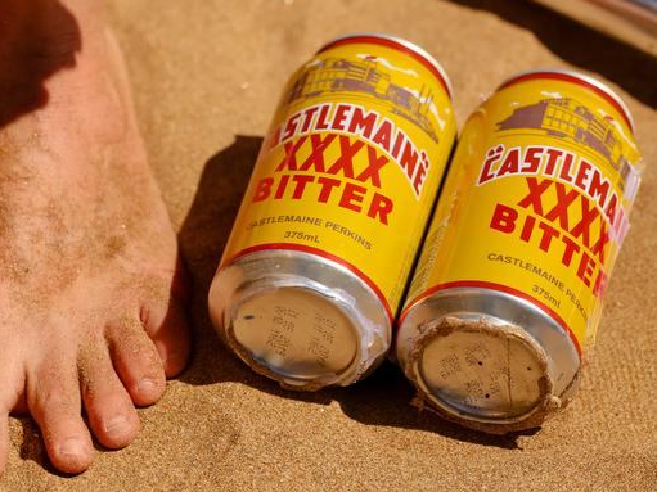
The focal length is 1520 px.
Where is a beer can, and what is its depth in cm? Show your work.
Position in the image: (520, 252)
Edges: (466, 424), (576, 75)
Apparent size = sqrt((576 - 466)^2 + (424 - 75)^2) = 366 px
Actual size ≈ 12.3 cm
Distance from the camera = focal length * actual size / apparent size = 1520 * 12.3 / 366 = 51.1 cm
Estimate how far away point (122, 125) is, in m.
0.60
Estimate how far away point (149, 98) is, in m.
0.65
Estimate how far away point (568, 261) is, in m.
0.50
